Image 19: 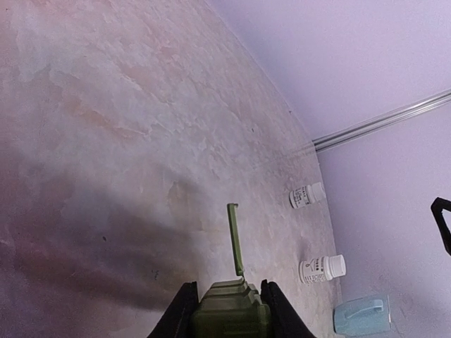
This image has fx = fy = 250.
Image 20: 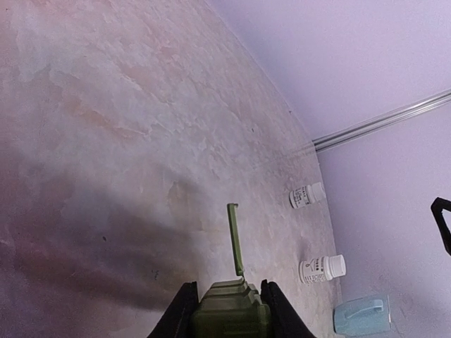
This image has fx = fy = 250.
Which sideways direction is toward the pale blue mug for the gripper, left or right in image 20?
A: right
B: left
A
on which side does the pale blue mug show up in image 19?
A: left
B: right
B
